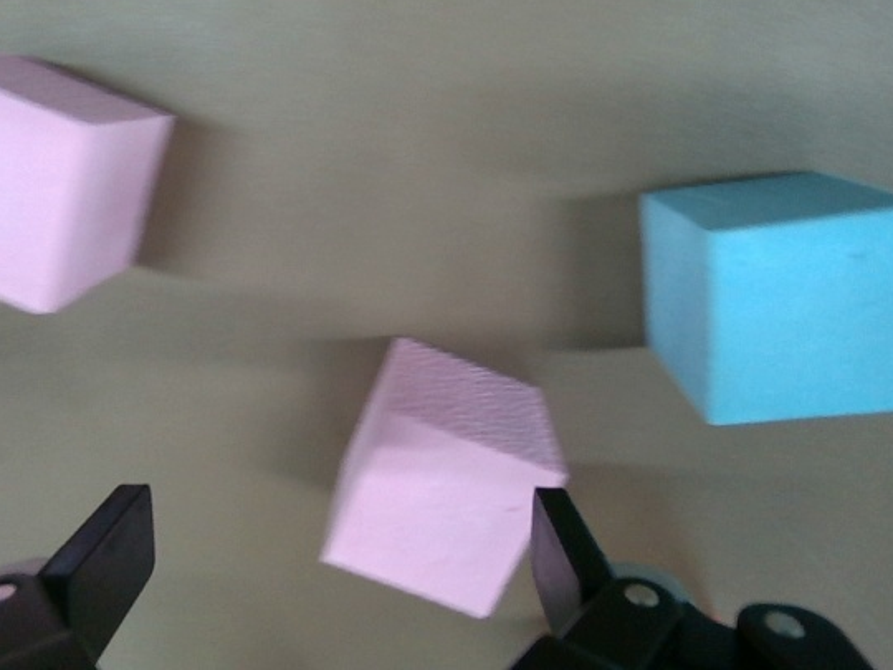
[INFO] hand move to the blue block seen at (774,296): right: 4.7 in; up: 2.2 in; forward: 0.7 in
